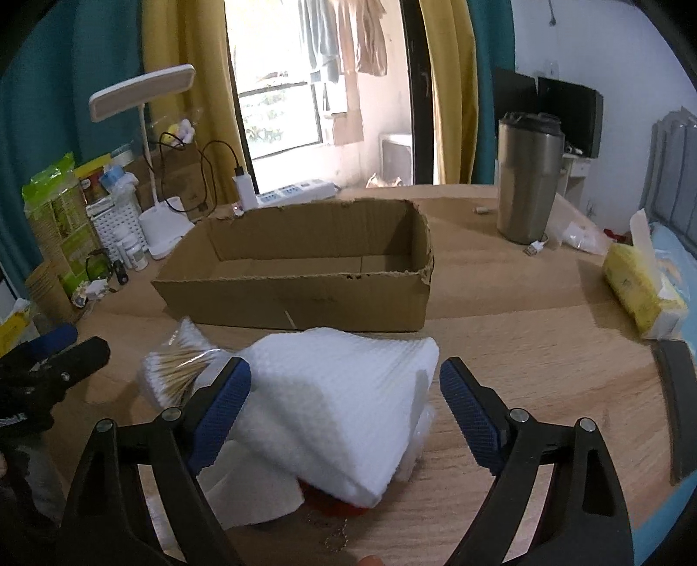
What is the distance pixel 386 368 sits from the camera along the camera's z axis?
5.10 inches

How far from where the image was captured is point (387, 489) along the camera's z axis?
0.126 meters

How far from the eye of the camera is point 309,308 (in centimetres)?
21.0

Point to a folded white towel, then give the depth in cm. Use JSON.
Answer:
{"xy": [340, 392], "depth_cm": 11.0}

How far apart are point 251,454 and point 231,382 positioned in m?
0.036

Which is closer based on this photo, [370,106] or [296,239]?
[296,239]

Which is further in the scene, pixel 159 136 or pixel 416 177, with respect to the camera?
pixel 416 177

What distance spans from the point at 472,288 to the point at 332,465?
0.225 m

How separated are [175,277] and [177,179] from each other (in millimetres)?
319

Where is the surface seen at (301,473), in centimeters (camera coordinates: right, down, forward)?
(-1.7, 7.2, 8.4)

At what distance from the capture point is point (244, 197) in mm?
407

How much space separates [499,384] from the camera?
16.8 centimetres

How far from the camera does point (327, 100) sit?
6.558 ft

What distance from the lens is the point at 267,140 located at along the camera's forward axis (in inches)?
81.34

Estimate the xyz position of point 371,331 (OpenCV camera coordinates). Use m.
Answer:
(0.023, 0.040, 0.226)

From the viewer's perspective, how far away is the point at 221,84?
0.433 metres

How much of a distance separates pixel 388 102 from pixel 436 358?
2576 millimetres

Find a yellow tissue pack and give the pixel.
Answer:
(641, 288)

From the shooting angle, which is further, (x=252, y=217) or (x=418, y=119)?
(x=418, y=119)

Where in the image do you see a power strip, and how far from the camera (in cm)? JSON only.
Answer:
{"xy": [296, 192], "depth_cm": 45.6}

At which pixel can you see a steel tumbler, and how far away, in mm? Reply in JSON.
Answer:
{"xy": [529, 183], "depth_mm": 245}
